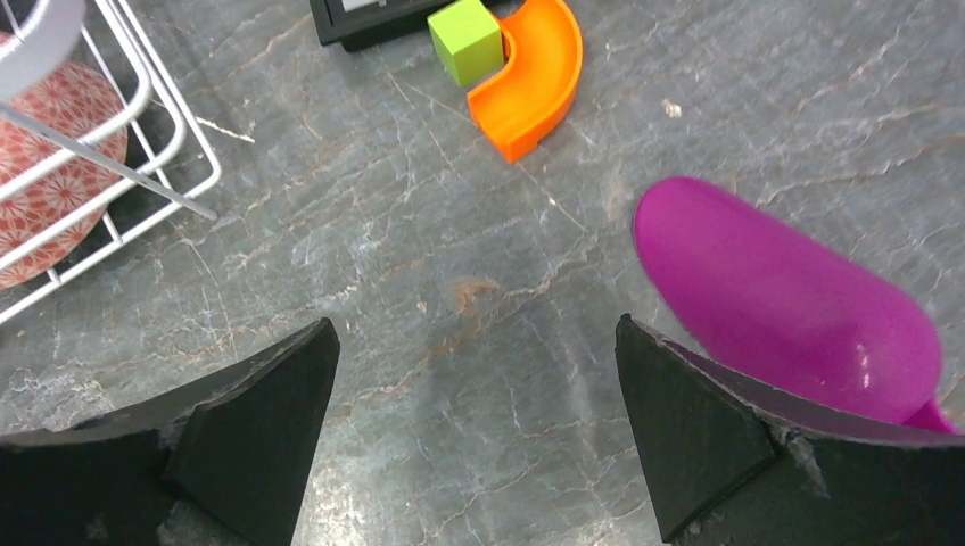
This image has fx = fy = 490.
Which way is the green cube at (x=463, y=25) from the fingertips, left or right, and how far? In m, please. Return JSON. Use signs: + is left. Answer: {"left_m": 0.006}
In this wrist-cam shot, is the purple scoop at (x=796, y=317) on the left or the right side of the fingers? Return JSON. Answer: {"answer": "right"}
Find the distance between the purple scoop at (x=796, y=317) and the camera. In m, please. Return JSON. Answer: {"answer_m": 0.162}
